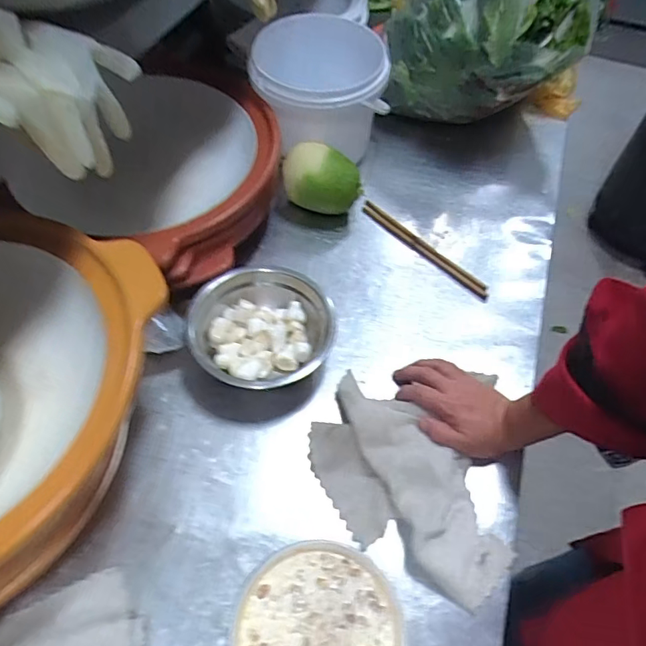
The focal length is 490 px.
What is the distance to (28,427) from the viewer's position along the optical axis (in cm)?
44.2

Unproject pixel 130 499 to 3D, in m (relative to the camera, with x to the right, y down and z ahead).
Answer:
(-0.199, 0.182, 0.507)

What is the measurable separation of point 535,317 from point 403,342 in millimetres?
190

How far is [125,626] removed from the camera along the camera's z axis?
1.404 ft

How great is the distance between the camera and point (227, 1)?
868 mm

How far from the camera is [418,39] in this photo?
30.40 inches

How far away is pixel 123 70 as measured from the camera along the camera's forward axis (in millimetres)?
433

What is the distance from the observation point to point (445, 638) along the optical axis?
0.456 m

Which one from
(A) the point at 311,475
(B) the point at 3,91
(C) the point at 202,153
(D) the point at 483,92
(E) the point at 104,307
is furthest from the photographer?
(D) the point at 483,92

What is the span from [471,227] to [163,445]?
548 millimetres

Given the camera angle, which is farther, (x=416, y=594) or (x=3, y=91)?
(x=416, y=594)

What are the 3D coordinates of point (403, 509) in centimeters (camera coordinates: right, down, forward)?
(8.3, 19.2, 50.5)

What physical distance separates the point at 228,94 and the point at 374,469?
1.893ft

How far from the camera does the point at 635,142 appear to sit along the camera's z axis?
1.645 m

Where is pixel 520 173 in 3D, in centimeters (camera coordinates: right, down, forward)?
(34.7, -26.3, 86.2)

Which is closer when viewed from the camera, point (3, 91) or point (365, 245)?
point (3, 91)

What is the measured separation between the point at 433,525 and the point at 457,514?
3.4cm

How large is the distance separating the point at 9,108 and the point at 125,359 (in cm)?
21.5

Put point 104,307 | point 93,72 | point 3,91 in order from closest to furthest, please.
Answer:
point 3,91, point 93,72, point 104,307

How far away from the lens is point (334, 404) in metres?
0.600

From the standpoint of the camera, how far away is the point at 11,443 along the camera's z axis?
0.435 metres

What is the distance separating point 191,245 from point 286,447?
10.33 inches

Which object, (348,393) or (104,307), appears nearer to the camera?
(104,307)
